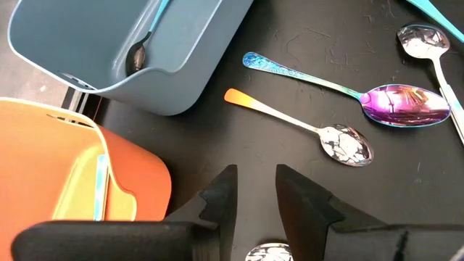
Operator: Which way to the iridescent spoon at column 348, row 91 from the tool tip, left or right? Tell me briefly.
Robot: Hmm, right.
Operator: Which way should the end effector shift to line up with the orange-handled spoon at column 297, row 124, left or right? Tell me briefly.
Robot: Going by the photo, right.
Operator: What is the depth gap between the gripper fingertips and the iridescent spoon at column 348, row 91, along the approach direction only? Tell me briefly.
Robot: Around 14.6 centimetres forward.
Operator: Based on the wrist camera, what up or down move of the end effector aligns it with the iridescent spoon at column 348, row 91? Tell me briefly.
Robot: That's 1.3 centimetres up, gripper frame.
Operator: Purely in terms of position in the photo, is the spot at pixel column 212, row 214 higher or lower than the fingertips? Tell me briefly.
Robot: The spot at pixel column 212, row 214 is lower in the photo.
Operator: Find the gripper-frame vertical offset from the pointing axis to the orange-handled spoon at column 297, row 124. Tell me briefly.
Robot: The gripper should go 2.0 centimetres down.
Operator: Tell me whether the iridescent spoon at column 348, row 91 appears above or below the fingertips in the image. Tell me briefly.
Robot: The iridescent spoon at column 348, row 91 appears above the fingertips in the image.
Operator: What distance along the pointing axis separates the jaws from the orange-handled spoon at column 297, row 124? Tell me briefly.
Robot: Roughly 13.8 centimetres ahead of the tips.
